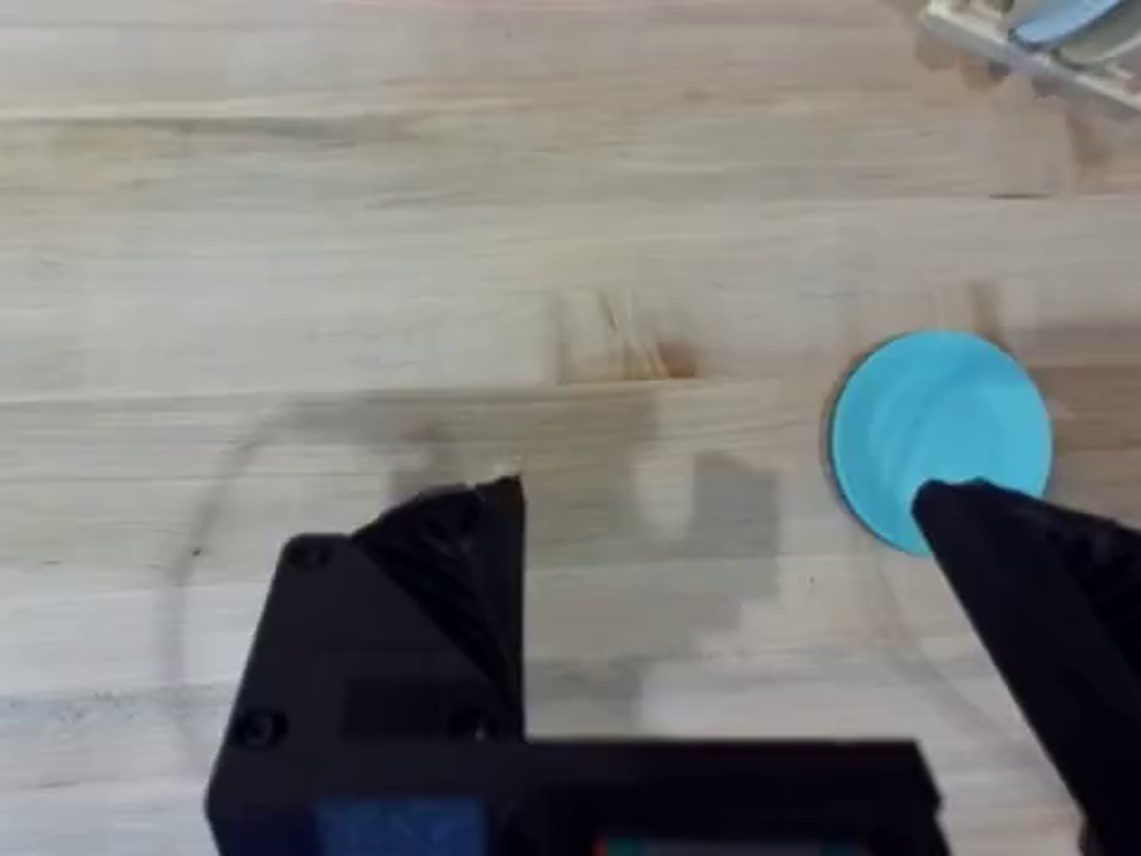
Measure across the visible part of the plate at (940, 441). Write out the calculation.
True size ≈ 11.9 cm
Edges: (836, 485), (1036, 380)
Size in the image = √((1036 - 836)² + (485 - 380)²) = 226 px
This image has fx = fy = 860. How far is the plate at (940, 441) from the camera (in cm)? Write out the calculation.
Distance = focal length · true size / size in the image = 860 · 11.9 / 226 = 45.3 cm
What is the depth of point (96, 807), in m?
0.409
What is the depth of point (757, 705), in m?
0.435
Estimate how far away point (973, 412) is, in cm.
44.5
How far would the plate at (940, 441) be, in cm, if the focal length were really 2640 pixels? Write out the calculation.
Distance = focal length · true size / size in the image = 2640 · 11.9 / 226 = 139.0 cm
